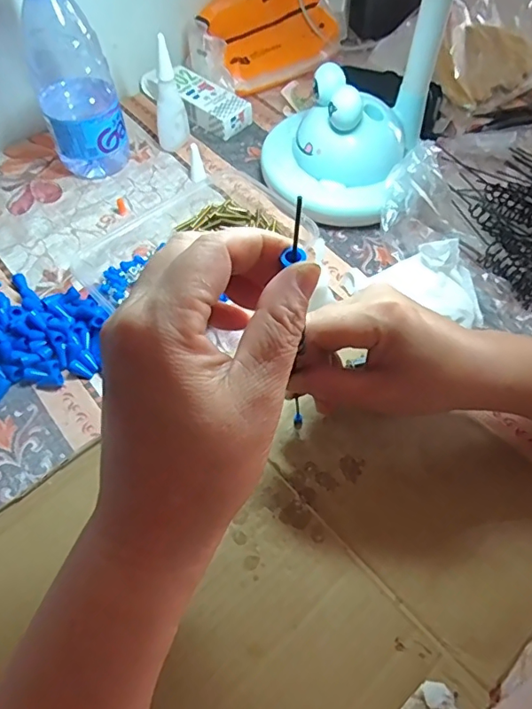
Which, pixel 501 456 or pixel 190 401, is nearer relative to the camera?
pixel 190 401

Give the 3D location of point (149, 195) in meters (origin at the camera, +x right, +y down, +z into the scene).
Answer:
(-0.106, -0.145, 0.462)

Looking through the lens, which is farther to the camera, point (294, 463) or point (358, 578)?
point (294, 463)

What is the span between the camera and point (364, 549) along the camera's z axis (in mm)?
296

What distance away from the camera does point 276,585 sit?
284 mm

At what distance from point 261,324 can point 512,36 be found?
0.613m

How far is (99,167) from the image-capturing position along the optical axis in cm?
47.4

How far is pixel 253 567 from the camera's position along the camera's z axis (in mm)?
289

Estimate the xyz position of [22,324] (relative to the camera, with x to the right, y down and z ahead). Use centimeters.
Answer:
(-17.6, -2.1, 36.7)

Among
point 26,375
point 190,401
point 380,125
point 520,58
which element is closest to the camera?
point 190,401

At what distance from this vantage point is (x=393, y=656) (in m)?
0.268

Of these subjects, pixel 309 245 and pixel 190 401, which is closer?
pixel 190 401

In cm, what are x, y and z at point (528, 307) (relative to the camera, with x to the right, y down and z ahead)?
(20.1, -3.6, 38.8)

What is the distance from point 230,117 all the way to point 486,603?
0.456 meters

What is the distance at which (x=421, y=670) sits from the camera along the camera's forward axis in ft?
0.869

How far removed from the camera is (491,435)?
1.098ft

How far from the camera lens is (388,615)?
0.278 meters

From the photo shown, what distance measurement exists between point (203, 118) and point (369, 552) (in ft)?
1.426

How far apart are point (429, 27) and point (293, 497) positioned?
357 mm

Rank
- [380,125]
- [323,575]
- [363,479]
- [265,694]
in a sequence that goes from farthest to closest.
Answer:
[380,125], [363,479], [323,575], [265,694]

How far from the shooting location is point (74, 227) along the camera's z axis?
43.8 cm

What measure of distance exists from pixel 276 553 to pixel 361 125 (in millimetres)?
329

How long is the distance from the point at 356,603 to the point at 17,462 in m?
0.222
